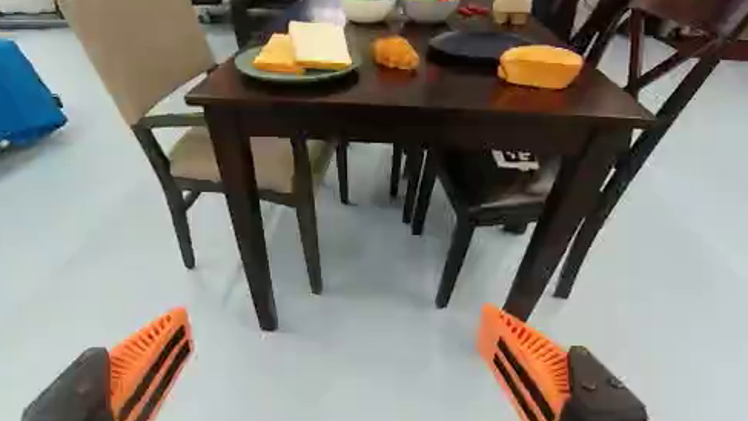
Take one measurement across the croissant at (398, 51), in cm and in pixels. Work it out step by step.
Physical size ~ 10.3 cm
Endpoints: (370, 49), (418, 54)
Size in the image = sqrt((418 - 370)**2 + (54 - 49)**2) = 48 px
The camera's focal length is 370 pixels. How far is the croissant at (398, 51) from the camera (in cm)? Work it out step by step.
Distance from the camera = focal length * physical size / size in the image = 370 * 10.3 / 48 = 79.4 cm
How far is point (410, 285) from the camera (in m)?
1.255
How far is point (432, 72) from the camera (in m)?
0.735
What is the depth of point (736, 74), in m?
2.967
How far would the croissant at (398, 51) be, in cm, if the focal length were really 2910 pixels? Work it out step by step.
Distance from the camera = focal length * physical size / size in the image = 2910 * 10.3 / 48 = 624.4 cm
